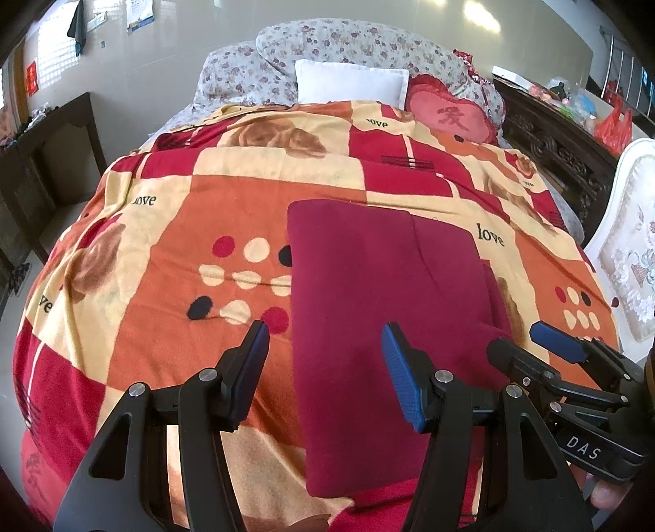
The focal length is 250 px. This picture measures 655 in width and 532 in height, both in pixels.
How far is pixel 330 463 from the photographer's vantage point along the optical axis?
12.2cm

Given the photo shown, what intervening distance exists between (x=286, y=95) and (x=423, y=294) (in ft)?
2.839

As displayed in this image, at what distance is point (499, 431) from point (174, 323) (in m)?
0.265

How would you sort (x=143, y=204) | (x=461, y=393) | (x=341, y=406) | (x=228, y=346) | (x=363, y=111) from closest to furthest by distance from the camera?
1. (x=461, y=393)
2. (x=341, y=406)
3. (x=228, y=346)
4. (x=143, y=204)
5. (x=363, y=111)

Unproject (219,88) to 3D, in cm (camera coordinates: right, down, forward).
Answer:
(-39.9, -68.3, 72.2)

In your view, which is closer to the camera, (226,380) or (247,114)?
(226,380)

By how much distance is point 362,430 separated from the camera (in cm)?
13.6

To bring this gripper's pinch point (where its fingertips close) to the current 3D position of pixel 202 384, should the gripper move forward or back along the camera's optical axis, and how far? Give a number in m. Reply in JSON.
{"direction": "back", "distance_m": 0.060}

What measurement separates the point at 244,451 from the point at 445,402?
177 millimetres

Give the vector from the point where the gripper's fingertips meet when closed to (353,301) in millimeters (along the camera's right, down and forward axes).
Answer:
(23, -9, 63)

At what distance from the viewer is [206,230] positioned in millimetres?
294

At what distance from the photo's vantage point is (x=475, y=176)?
44.1cm

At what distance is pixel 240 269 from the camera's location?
269mm

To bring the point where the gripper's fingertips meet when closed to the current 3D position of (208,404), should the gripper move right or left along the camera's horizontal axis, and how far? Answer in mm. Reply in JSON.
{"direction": "left", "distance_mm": 36}

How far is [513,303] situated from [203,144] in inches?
23.12

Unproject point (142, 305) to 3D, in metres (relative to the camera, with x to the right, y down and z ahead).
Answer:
(-0.198, 0.041, 0.220)

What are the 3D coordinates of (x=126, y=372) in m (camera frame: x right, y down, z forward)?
(-0.195, 0.103, 0.175)

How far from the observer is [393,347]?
0.101 metres

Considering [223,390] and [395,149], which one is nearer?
[223,390]

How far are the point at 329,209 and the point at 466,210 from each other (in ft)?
0.696

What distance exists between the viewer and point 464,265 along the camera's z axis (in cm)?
21.8

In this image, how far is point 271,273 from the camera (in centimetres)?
27.0

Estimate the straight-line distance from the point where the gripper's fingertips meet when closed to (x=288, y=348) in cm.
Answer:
10.2

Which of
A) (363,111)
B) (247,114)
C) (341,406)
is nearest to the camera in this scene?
(341,406)

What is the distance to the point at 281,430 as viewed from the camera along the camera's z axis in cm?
17.4

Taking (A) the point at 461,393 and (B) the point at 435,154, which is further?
(B) the point at 435,154

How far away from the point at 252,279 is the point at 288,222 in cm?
7.2
